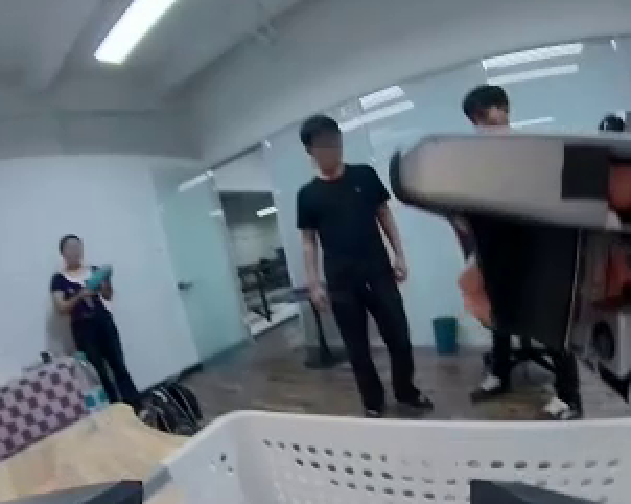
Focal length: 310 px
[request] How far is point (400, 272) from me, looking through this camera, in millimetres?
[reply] Roughly 1726mm
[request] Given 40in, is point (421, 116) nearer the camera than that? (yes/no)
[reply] No
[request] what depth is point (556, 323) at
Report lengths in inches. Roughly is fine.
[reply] Roughly 5in
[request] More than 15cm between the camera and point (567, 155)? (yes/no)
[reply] No
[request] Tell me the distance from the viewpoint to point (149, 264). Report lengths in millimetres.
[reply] Roughly 3021mm
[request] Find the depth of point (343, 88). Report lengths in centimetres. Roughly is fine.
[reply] Roughly 286cm
